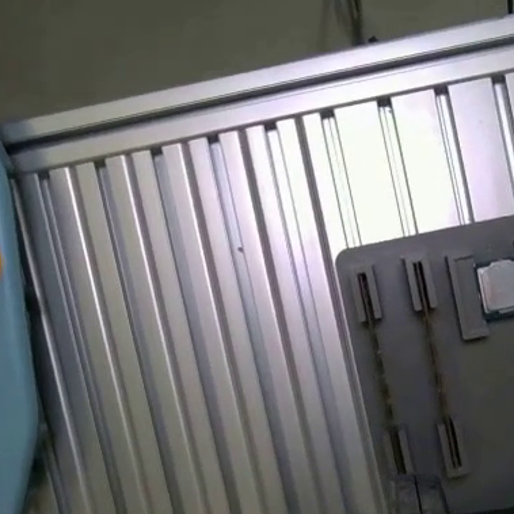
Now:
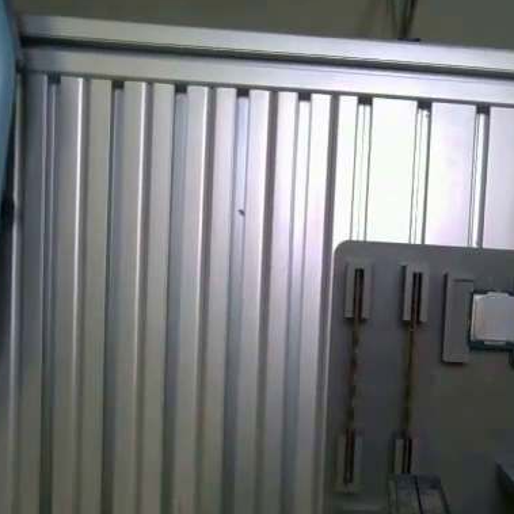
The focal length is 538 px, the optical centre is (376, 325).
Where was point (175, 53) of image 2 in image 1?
[143, 120]
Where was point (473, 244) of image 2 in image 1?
[466, 221]
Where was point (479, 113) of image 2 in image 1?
[438, 95]
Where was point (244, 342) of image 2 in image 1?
[273, 369]
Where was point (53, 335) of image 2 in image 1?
[100, 406]
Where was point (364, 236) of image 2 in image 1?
[359, 241]
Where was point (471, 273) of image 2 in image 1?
[469, 249]
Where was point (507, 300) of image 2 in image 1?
[511, 265]
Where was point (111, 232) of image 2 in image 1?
[128, 299]
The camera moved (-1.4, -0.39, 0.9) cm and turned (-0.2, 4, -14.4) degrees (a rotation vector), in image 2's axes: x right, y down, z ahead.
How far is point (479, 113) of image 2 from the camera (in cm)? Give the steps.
Same point in image 1: (438, 95)
Lens distortion: small
Without the rotation = (438, 95) rotated by (0.2, -4, 14.4) degrees = (456, 113)
Shift in x = 456 - 479 = -23 px
Pixels from centre = 456 - 376 = 80 px
Depth = (focal length · move right - pixels from centre · move ahead) / shift = (538 · (-1.4) - 80 · 0.9) / (-23) = (-753.2 - 72) / (-23) = -825.2 / (-23) = 35.9 cm
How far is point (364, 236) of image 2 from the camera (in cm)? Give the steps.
Same point in image 1: (359, 241)
Lens distortion: small
Without the rotation = (359, 241) rotated by (0.2, -4, 14.4) degrees = (343, 233)
Shift in x = 343 - 364 = -21 px
Pixels from centre = 343 - 376 = -33 px
Depth = (focal length · move right - pixels from centre · move ahead) / shift = (538 · (-1.4) - (-33) · 0.9) / (-21) = (-753.2 - (-29.7)) / (-21) = -723.5 / (-21) = 34.5 cm
